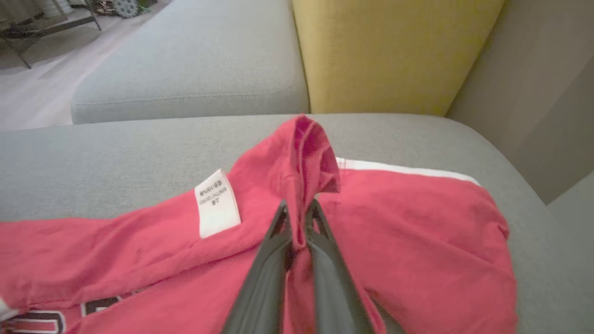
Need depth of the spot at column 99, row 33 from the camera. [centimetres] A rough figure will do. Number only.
179
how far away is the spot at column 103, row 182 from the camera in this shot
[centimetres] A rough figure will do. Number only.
27
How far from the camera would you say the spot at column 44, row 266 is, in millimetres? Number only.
176
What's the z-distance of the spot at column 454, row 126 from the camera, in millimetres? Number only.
387
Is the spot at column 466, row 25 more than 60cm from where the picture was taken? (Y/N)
N
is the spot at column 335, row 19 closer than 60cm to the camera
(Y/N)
Y
